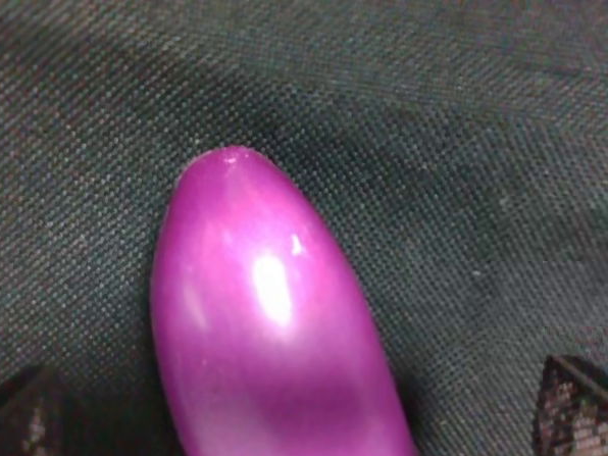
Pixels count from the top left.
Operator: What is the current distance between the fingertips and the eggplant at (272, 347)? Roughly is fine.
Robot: 1 centimetre.
